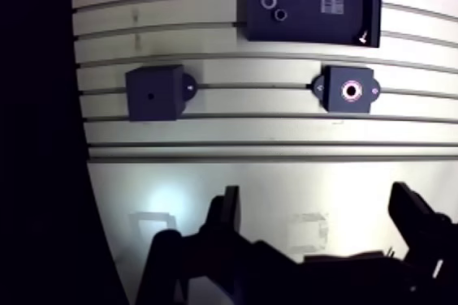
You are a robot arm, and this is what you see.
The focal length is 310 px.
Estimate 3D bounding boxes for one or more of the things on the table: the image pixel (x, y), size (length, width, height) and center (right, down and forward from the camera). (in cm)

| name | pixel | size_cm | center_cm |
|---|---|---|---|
| black box with ring | [352, 90] | [11.8, 7.2, 2.5] | [19.4, -10.5, 47.4] |

